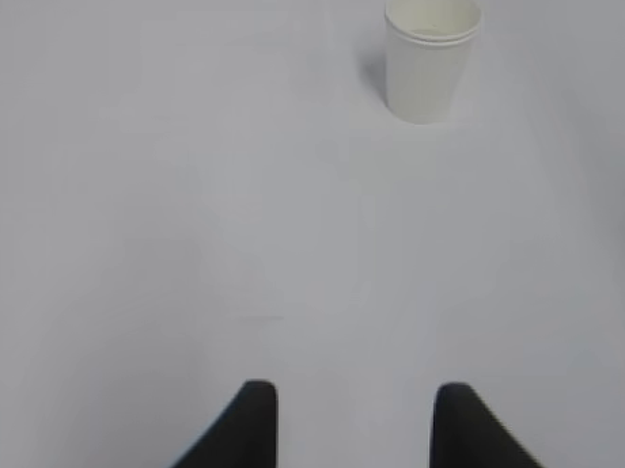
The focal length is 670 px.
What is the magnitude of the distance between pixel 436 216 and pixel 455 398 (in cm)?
36.6

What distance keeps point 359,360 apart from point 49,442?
172mm

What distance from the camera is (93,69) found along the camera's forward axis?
22.60 inches

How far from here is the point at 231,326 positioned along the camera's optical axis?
408 millimetres

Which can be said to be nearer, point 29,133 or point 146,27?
point 29,133

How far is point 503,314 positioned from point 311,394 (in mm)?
131

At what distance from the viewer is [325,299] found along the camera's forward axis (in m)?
0.421

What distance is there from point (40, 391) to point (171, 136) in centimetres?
21.9

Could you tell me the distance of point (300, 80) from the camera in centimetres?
57.0

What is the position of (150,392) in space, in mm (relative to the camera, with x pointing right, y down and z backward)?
(-90, 89, -379)

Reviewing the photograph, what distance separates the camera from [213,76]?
0.571 metres

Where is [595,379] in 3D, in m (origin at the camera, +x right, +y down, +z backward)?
(0.165, 0.085, -0.383)

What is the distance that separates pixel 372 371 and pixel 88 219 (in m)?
0.221

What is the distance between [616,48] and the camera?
0.605 m

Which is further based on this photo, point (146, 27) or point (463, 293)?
point (146, 27)

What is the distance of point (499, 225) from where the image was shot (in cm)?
46.2

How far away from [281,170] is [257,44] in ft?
0.539

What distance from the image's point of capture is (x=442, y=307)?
41.7 centimetres

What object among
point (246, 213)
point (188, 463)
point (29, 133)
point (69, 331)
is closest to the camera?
point (188, 463)

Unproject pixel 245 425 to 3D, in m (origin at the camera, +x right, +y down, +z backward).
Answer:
(-0.010, 0.028, -0.099)

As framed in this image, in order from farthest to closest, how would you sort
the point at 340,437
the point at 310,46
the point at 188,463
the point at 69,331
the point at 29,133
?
the point at 310,46
the point at 29,133
the point at 69,331
the point at 340,437
the point at 188,463

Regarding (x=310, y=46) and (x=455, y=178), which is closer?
(x=455, y=178)

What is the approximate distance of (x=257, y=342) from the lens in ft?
1.315
